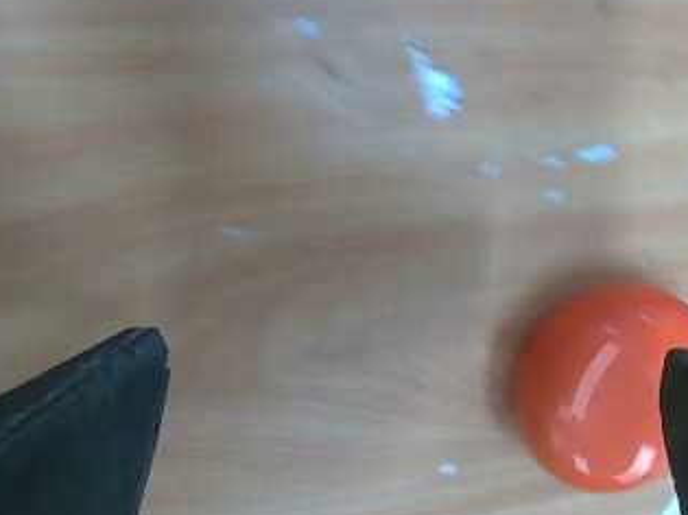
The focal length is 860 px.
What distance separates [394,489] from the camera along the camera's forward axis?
19.1 cm

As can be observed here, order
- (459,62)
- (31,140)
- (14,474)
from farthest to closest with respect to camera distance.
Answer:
(459,62)
(31,140)
(14,474)

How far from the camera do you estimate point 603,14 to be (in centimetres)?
17.5

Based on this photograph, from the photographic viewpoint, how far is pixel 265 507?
0.596ft

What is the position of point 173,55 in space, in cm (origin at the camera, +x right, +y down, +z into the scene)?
(-2.9, -3.5, 15.0)

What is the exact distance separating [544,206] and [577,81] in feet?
0.090

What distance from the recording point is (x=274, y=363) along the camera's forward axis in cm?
17.3

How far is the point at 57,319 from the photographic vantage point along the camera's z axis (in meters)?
0.157

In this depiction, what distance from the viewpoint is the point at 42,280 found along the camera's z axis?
0.154 metres

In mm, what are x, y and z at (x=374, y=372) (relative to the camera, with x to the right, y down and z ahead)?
(7, 24, 181)

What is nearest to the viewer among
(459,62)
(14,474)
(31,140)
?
(14,474)

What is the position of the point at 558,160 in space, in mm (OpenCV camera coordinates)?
(46, -21, 181)

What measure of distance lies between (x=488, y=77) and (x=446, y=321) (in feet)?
0.172

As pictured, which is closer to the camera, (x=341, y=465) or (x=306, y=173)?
(x=306, y=173)

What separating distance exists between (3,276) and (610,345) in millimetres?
118

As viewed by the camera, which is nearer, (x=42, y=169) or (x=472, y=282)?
(x=42, y=169)

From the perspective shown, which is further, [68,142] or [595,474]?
[595,474]

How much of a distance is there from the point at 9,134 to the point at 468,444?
116mm

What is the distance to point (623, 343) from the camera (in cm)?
17.7

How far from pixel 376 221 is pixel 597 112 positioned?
0.055m

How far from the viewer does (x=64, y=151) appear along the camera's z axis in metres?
0.149

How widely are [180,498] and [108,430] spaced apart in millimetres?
51

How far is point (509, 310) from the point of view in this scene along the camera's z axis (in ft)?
0.617
